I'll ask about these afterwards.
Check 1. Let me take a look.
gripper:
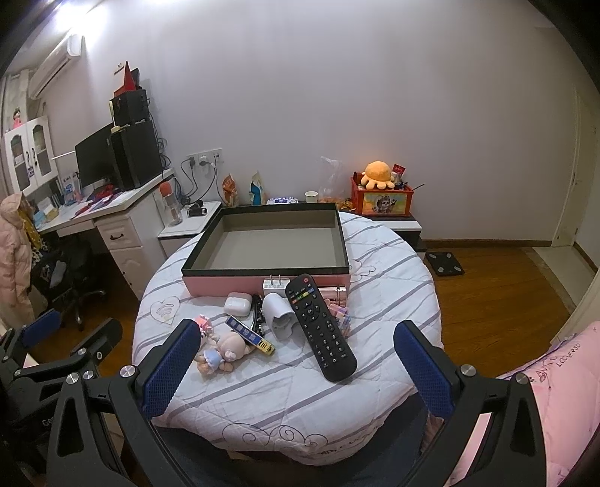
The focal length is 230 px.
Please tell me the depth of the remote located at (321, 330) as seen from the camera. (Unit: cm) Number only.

27.9

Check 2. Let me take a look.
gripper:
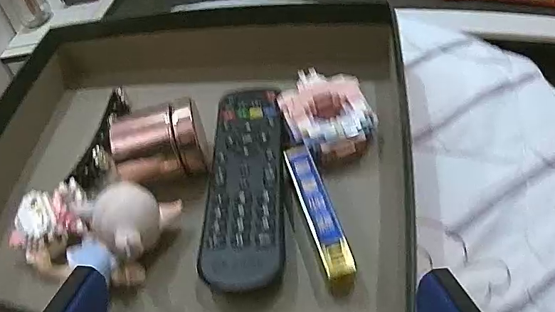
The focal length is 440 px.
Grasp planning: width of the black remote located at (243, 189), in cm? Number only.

4.5

